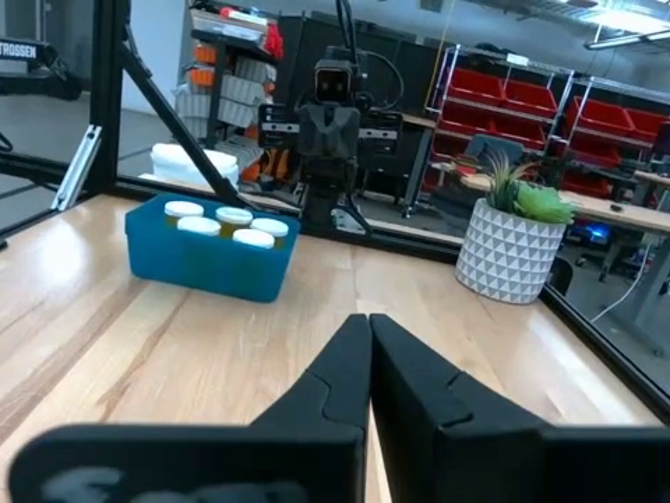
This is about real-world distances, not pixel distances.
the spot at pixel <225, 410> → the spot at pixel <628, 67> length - 207.6 in
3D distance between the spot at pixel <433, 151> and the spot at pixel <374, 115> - 143.2 in
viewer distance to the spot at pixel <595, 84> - 164.7 in
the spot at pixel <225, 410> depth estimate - 13.0 in
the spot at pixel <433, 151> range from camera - 159.8 in
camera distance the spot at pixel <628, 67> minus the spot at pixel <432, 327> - 150.4 in
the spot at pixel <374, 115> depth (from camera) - 23.1 in
